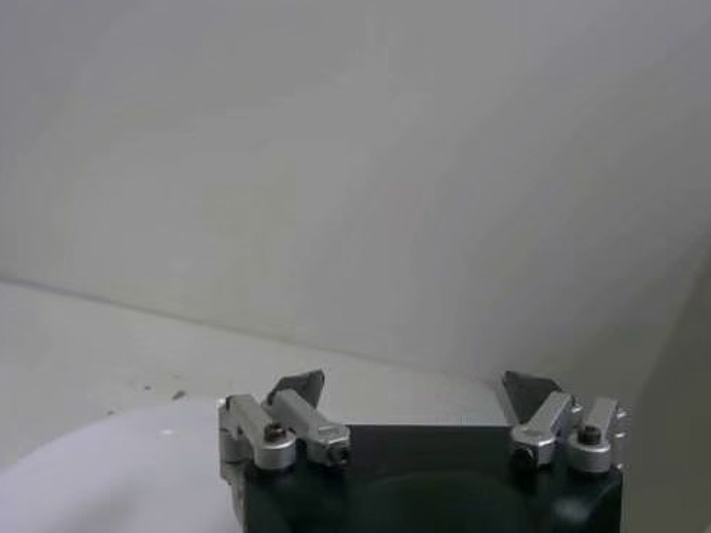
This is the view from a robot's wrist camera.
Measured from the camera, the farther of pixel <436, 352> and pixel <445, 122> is pixel <436, 352>.
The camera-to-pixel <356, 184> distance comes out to 54.6 centimeters.
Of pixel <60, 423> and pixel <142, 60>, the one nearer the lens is pixel <60, 423>.
